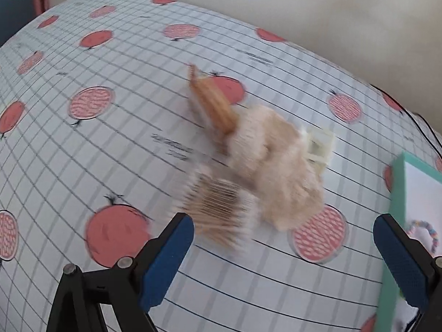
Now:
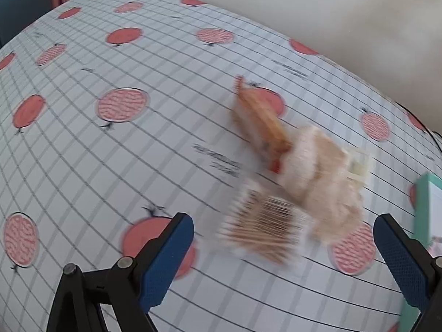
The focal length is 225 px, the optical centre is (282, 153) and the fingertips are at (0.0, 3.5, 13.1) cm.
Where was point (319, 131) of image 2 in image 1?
[273, 112]
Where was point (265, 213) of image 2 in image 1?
[212, 196]
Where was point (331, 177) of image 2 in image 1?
[281, 157]
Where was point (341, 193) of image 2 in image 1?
[296, 174]
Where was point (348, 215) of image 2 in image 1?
[307, 198]
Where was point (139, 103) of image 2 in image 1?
[105, 100]
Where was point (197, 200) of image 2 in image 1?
[153, 187]
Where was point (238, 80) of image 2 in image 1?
[191, 68]
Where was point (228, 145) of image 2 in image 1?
[184, 133]
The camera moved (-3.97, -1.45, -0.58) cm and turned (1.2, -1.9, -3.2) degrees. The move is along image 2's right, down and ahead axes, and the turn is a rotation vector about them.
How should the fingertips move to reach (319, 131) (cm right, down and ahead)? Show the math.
Match in image 1: (273, 112)
Lens distortion: small
Without the rotation = (273, 112) rotated by (-1.2, 1.9, 3.2) degrees = (283, 117)
Disparity in x = 283 - 319 = -36 px
Pixels from centre = 283 - 282 = 1 px
Depth = (focal length * move right - pixels from centre * move ahead) / disparity = (225 * (-3.97) - 1 * (-0.58)) / (-36) = (-893.25 - (-0.58)) / (-36) = -892.67 / (-36) = 24.8 cm
Right of the camera = (x - centre x) * depth / focal length = (319 - 282) * 24.8 / 225 = 4.1 cm
Down from the camera = (y - centre y) * depth / focal length = (131 - 153) * 24.8 / 225 = -2.4 cm
From the fingertips = (right, down, depth) - fingertips = (4.1, -2.4, 24.8) - (0.0, 3.5, 13.1) = (4.1, -5.9, 11.7) cm
Is that point where the fingertips would close? no
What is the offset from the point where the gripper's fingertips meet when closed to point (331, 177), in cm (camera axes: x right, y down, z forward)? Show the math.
Match in image 1: (281, 157)
Lens distortion: small
Without the rotation = (281, 157) rotated by (-1.2, 1.9, 3.2) degrees = (288, 162)
Disparity in x = 288 - 331 = -43 px
Pixels from centre = 288 - 282 = 6 px
Depth = (focal length * move right - pixels from centre * move ahead) / disparity = (225 * (-3.97) - 6 * (-0.58)) / (-43) = (-893.25 - (-3.48)) / (-43) = -889.77 / (-43) = 20.7 cm
Right of the camera ~ 4.7 cm
Down from the camera ~ 2.2 cm
From the fingertips = (right, down, depth) - fingertips = (4.7, 2.2, 20.7) - (0.0, 3.5, 13.1) = (4.7, -1.3, 7.6) cm
Is that point where the fingertips would close? no
